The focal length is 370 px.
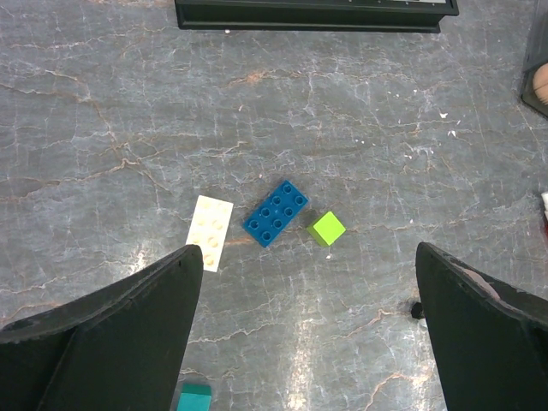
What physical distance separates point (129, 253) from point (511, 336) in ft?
1.043

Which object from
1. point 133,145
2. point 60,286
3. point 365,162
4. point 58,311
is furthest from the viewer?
point 365,162

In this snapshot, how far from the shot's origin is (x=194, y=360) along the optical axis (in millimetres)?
335

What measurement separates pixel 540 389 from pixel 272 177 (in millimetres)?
321

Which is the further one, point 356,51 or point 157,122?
point 356,51

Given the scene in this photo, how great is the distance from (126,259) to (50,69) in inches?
7.18

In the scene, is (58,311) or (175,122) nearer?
(58,311)

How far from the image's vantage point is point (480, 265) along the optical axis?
409 mm

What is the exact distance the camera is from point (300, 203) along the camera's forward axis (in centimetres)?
36.6

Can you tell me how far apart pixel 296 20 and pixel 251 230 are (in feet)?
0.757

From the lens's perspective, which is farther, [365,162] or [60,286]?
[365,162]

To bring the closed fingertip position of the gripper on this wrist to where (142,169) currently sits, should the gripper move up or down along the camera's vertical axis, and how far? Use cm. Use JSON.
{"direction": "up", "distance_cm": 5.2}

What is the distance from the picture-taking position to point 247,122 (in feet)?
1.241

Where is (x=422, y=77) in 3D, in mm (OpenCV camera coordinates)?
(181, -156, 432)

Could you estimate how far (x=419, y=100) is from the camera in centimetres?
42.6

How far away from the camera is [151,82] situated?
365 millimetres

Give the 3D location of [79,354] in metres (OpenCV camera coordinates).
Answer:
(-0.036, 0.028, 0.073)

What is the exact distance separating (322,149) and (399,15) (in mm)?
183

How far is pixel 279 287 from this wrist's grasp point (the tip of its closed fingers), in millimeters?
219

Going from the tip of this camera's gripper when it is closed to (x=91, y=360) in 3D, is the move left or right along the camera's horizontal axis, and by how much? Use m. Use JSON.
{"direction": "left", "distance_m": 0.050}

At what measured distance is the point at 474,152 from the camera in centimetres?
43.2

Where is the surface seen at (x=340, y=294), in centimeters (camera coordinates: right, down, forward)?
(6.8, 9.1, 37.0)

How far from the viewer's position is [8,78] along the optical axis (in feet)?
1.117

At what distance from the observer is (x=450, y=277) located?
0.351 feet

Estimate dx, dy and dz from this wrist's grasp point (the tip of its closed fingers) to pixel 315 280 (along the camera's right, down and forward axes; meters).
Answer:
(0.028, 0.056, 0.219)

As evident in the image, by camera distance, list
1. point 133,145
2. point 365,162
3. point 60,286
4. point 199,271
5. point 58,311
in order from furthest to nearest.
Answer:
point 365,162 → point 133,145 → point 60,286 → point 199,271 → point 58,311

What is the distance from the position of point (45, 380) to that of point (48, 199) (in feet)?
1.017
